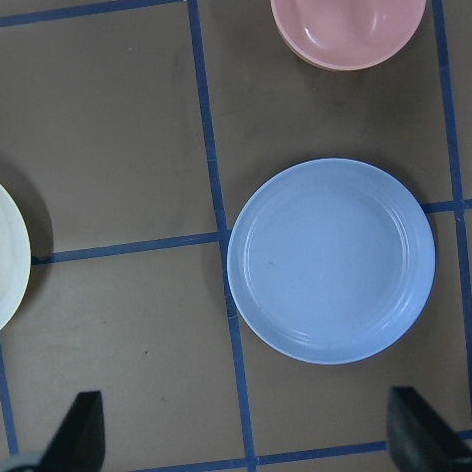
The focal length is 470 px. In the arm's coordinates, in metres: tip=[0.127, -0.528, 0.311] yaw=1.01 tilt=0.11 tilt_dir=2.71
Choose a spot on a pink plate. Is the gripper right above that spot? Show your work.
Pink plate: at (338, 29)
Where the gripper would land: (225, 286)
Error right in the image ≈ 0.114 m
Error up in the image ≈ 0.250 m
Image right, in the arm's axes = (cos(yaw), sin(yaw)) = (cos(1.01), sin(1.01)) = (0.532, 0.847)
Image up, in the arm's axes = (-sin(yaw), cos(yaw)) = (-0.847, 0.532)
Move = error right × image right + error up × image up = 0.114 × (0.532, 0.847) + 0.250 × (-0.847, 0.532) = (-0.151, 0.230) m
Goal = tip + move = (0.127, -0.528) + (-0.151, 0.230) = (-0.024, -0.298) m
Length of the move = √((-0.151)² + 0.230²) = 0.275 m
Lined up (within 0.02 m)? 0.275 ≥ 0.02, so no
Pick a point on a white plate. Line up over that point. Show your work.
White plate: at (331, 253)
Where the gripper would land: (225, 286)
Error right in the image ≈ 0.107 m
Error up in the image ≈ 0.032 m
Image right, in the arm's axes = (cos(yaw), sin(yaw)) = (cos(1.01), sin(1.01)) = (0.532, 0.847)
Image up, in the arm's axes = (-sin(yaw), cos(yaw)) = (-0.847, 0.532)
Move = error right × image right + error up × image up = 0.107 × (0.532, 0.847) + 0.032 × (-0.847, 0.532) = (0.030, 0.108) m
Goal = tip + move = (0.127, -0.528) + (0.030, 0.108) = (0.157, -0.420) m
Length of the move = √(0.030² + 0.108²) = 0.112 m
Already lined up (within 0.02 m)? 0.112 ≥ 0.02, so no
